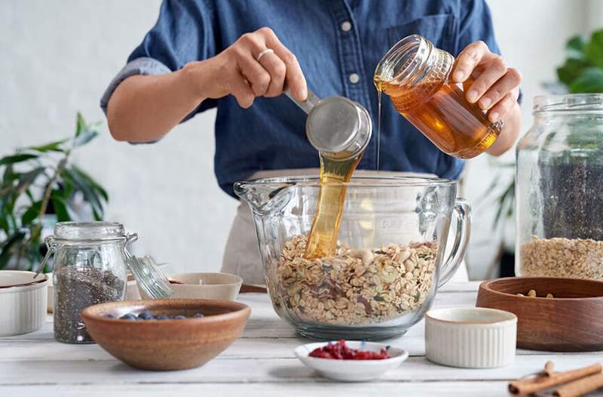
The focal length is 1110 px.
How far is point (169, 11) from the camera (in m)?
1.73
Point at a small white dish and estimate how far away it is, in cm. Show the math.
Location: (352, 366)
Edges: (296, 355), (402, 361)
Apparent size = sqrt((402 - 296)^2 + (361 - 355)^2) = 106 px
True size ≈ 9.8 cm
Distance = focal length * true size / apparent size = 1110 * 9.8 / 106 = 102.6 cm
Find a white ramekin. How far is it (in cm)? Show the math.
Location: (470, 336)
Edges: (425, 335), (515, 339)
Apparent size = sqrt((515 - 425)^2 + (339 - 335)^2) = 90 px
True size ≈ 8.9 cm
Distance = focal length * true size / apparent size = 1110 * 8.9 / 90 = 109.8 cm
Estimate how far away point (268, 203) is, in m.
1.20
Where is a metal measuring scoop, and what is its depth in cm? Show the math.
Location: (335, 125)
Edges: (285, 90), (365, 146)
Apparent size = sqrt((365 - 285)^2 + (146 - 90)^2) = 98 px
True size ≈ 10.8 cm
Distance = focal length * true size / apparent size = 1110 * 10.8 / 98 = 122.3 cm
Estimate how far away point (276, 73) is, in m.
1.29
